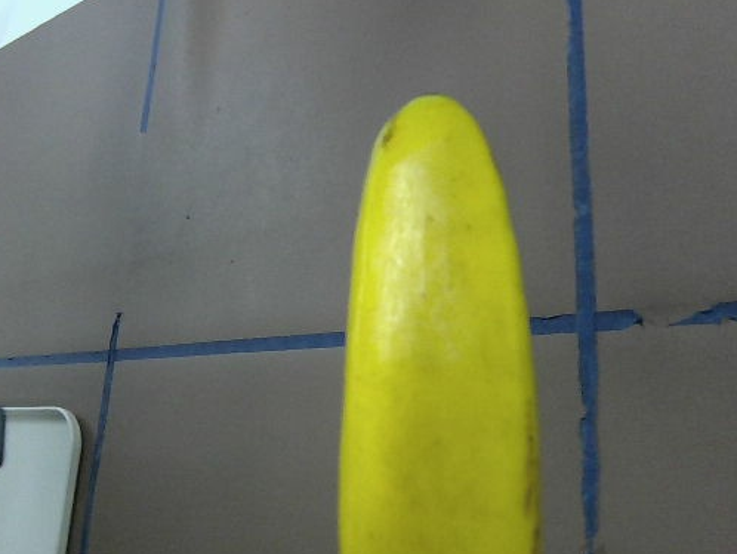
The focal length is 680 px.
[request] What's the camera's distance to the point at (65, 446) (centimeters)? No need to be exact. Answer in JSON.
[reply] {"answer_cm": 58}
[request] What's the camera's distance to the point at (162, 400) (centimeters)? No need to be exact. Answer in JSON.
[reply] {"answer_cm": 53}
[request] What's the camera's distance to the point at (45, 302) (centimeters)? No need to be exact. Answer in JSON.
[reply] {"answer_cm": 66}
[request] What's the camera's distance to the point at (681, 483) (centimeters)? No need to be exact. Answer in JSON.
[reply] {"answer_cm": 31}
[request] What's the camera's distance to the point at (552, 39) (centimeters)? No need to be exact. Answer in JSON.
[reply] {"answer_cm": 41}
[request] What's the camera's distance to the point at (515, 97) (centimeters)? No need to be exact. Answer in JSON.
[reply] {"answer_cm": 41}
